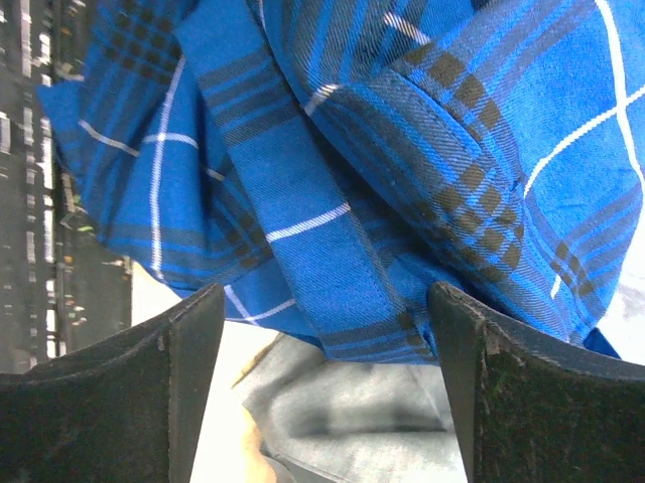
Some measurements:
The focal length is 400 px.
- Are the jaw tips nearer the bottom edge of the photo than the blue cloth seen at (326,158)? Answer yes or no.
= yes
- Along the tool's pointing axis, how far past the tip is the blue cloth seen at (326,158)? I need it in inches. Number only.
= 1.4
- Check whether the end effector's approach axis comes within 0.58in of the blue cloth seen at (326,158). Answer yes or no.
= no
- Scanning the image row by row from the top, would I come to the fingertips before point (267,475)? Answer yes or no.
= yes
